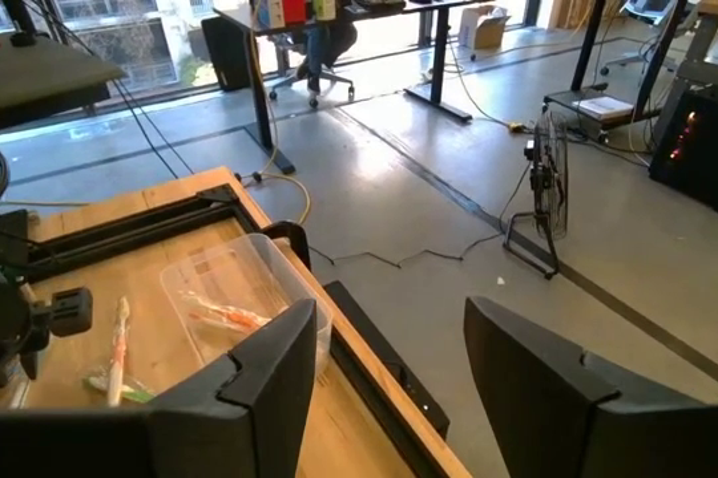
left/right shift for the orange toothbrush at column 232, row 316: Left 16 centimeters
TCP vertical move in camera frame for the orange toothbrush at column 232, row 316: Down
